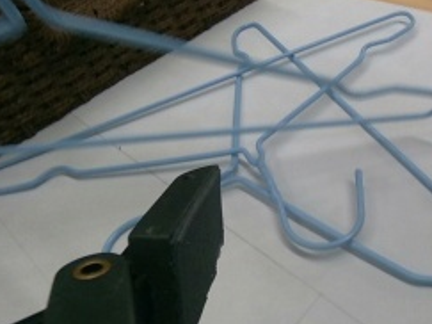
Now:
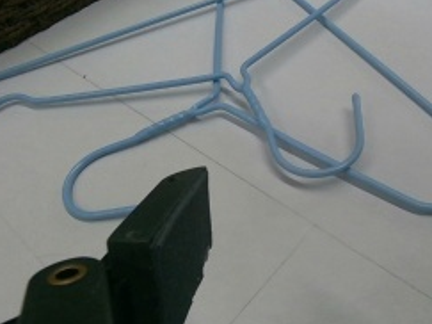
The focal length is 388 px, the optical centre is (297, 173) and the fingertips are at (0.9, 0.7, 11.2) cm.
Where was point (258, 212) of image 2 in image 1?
[270, 281]
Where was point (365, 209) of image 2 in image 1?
[366, 280]
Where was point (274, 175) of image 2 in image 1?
[285, 245]
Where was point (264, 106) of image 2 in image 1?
[276, 179]
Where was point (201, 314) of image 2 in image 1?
out of view
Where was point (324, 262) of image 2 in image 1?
out of view
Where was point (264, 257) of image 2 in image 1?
out of view
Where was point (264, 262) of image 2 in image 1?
out of view
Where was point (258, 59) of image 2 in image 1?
[272, 134]
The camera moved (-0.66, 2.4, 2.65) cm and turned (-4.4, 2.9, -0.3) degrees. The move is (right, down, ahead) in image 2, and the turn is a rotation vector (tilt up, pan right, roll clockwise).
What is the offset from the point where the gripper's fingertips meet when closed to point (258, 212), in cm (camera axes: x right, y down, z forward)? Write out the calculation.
Same point in image 1: (270, 281)
Lens distortion: small
Without the rotation = (270, 281) rotated by (4.4, -2.9, 0.3) degrees = (250, 250)
Parallax in y = 250 - 212 = 38 px
Pixels from centre = 250 - 173 = 77 px
Depth = (focal length * move down - pixels from centre * move ahead) / parallax = (388 * 2.4 - 77 * 2.65) / 38 = (931.2 - 204.05) / 38 = 727.15 / 38 = 19.1 cm
Right of the camera = (x - centre x) * depth / focal length = (258 - 297) * 19.1 / 388 = -1.9 cm
Down from the camera = (y - centre y) * depth / focal length = (212 - 173) * 19.1 / 388 = 1.9 cm
Offset = (right, down, depth) - fingertips = (-1.9, 1.9, 19.1) - (0.9, 0.7, 11.2) = (-2.8, 1.2, 7.9) cm
Between the fingers? no
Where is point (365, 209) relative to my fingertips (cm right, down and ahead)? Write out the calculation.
Same point in image 1: (366, 280)
Lens distortion: small
Without the rotation = (366, 280) rotated by (4.4, -2.9, 0.3) degrees = (344, 248)
Parallax in y = 248 - 209 = 39 px
Pixels from centre = 248 - 173 = 75 px
Depth = (focal length * move down - pixels from centre * move ahead) / parallax = (388 * 2.4 - 75 * 2.65) / 39 = (931.2 - 198.75) / 39 = 732.45 / 39 = 18.8 cm
Right of the camera = (x - centre x) * depth / focal length = (365 - 297) * 18.8 / 388 = 3.3 cm
Down from the camera = (y - centre y) * depth / focal length = (209 - 173) * 18.8 / 388 = 1.7 cm
Offset = (right, down, depth) - fingertips = (3.3, 1.7, 18.8) - (0.9, 0.7, 11.2) = (2.4, 1.0, 7.6) cm
Between the fingers? no
